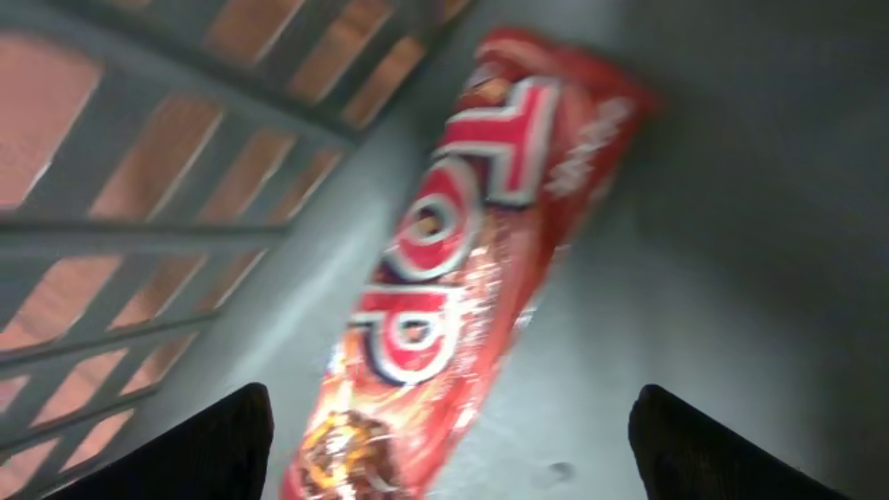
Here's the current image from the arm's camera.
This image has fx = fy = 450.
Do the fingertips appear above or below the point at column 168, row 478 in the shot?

above

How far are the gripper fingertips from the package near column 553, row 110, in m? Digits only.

0.074

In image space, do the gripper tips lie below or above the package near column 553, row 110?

below

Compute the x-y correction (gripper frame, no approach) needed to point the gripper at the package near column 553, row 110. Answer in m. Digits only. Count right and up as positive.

0.027, 0.055

